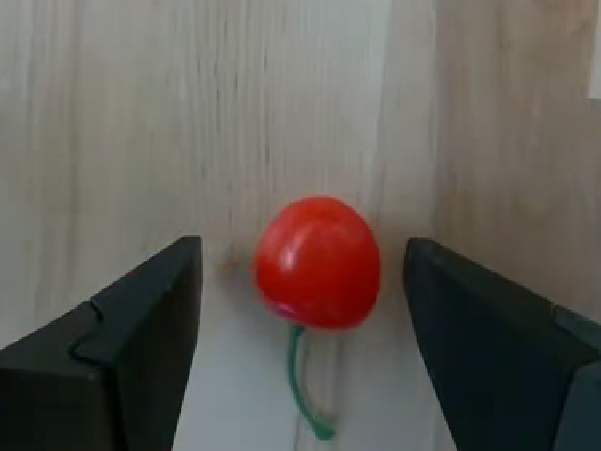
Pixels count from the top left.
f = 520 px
<question>How far away from the fingertips is the small red cherry at <315, 263>? I need it in metres.</question>
<answer>0.014 meters</answer>
